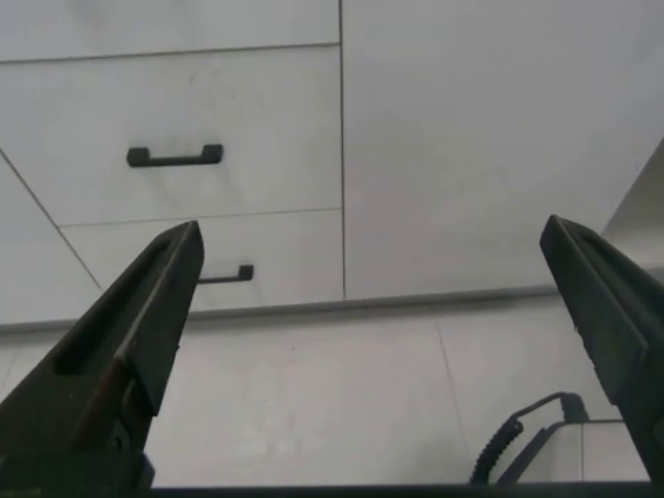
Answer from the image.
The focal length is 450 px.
Question: So how much further back is point (119,202) than point (83,368), then (centimeters)? Tell me briefly.
Answer: Close to 48.5 centimetres.

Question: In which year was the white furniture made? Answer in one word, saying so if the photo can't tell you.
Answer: Unknown

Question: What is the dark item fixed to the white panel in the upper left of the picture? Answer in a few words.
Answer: A black pull handle

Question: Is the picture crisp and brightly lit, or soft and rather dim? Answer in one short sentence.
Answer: The picture is rather soft and dimly lit.

